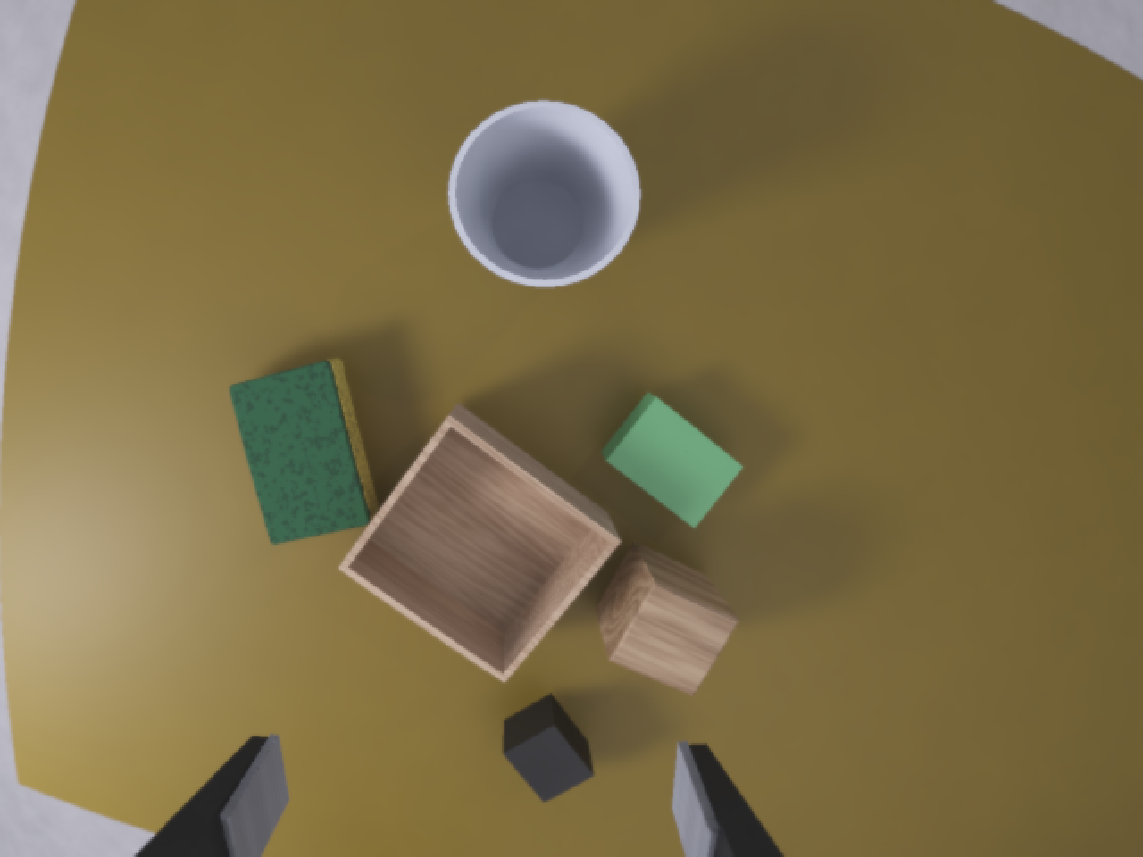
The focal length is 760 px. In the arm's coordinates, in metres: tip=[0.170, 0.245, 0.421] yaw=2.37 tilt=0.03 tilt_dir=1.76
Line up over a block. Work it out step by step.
Block: pixel (670, 459)
Where the gripper would land: (502, 456)
Error right in the picture: about 0.095 m
Error up in the picture: about 0.002 m
Picture right, in the arm's axes = (cos(yaw), sin(yaw)) = (cos(2.37), sin(2.37)) = (-0.717, 0.697)
Picture up, in the arm's axes = (-sin(yaw), cos(yaw)) = (-0.697, -0.717)
Move = error right * picture right + error up * picture up = 0.095 * (-0.717, 0.697) + 0.002 * (-0.697, -0.717) = (-0.070, 0.065) m
Target = tip + move = (0.170, 0.245) + (-0.070, 0.065) = (0.100, 0.310) m
Length of the move = sqrt((-0.070)^2 + 0.065^2) = 0.096 m
Lined up to begin with (within 0.02 m)? 0.096 >= 0.02, so no
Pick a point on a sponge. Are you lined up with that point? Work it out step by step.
Sponge: pixel (304, 452)
Where the gripper would land: (502, 456)
Error right in the picture: about -0.112 m
Error up in the picture: about 0.009 m
Picture right, in the arm's axes = (cos(yaw), sin(yaw)) = (cos(2.37), sin(2.37)) = (-0.717, 0.697)
Picture up, in the arm's axes = (-sin(yaw), cos(yaw)) = (-0.697, -0.717)
Move = error right * picture right + error up * picture up = -0.112 * (-0.717, 0.697) + 0.009 * (-0.697, -0.717) = (0.074, -0.085) m
Target = tip + move = (0.170, 0.245) + (0.074, -0.085) = (0.244, 0.160) m
Length of the move = sqrt(0.074^2 + (-0.085)^2) = 0.113 m
Lined up (within 0.02 m)? 0.113 >= 0.02, so no
